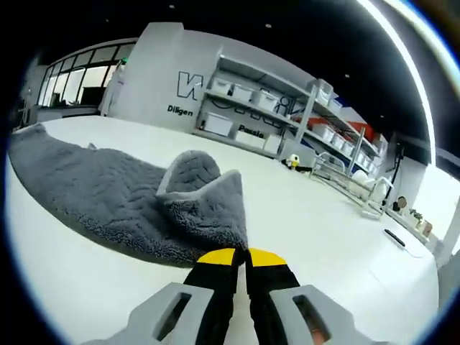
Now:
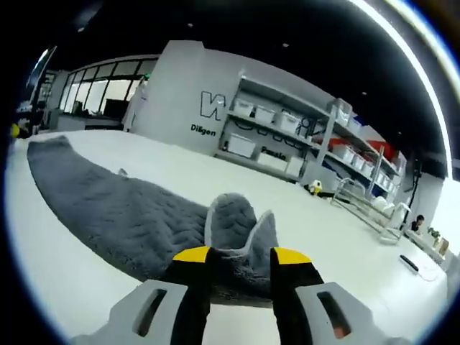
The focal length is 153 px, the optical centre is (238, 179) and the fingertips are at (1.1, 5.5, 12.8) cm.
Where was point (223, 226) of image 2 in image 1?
[183, 180]
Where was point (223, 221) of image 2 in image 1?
[184, 175]
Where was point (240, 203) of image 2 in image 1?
[204, 159]
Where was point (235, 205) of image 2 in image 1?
[199, 160]
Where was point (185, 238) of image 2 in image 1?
[142, 195]
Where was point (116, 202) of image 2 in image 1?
[82, 170]
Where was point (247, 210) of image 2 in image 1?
[212, 169]
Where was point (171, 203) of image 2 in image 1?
[135, 167]
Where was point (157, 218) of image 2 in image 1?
[117, 179]
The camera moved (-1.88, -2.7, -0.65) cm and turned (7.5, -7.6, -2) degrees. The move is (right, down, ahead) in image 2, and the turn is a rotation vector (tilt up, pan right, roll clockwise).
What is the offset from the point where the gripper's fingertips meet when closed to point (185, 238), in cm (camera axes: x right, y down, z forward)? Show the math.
Same point in image 1: (142, 195)
Lens distortion: too large to triangulate
Estimated depth ≈ 15.8 cm
Right of the camera ≈ -6.0 cm
Down from the camera ≈ 6.7 cm
From the fingertips = (right, down, depth) - fingertips = (-6.0, 6.7, 15.8) - (1.1, 5.5, 12.8) = (-7.1, 1.2, 3.0) cm
Would closing now pinch that exact spot? no
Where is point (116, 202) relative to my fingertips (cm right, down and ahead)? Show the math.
Same point in image 1: (82, 170)
Lens distortion: too large to triangulate
Estimated depth ≈ 16.1 cm
Right of the camera ≈ -17.0 cm
Down from the camera ≈ 3.2 cm
From the fingertips = (right, down, depth) - fingertips = (-17.0, 3.2, 16.1) - (1.1, 5.5, 12.8) = (-18.1, -2.3, 3.3) cm
Would closing now pinch that exact spot? no
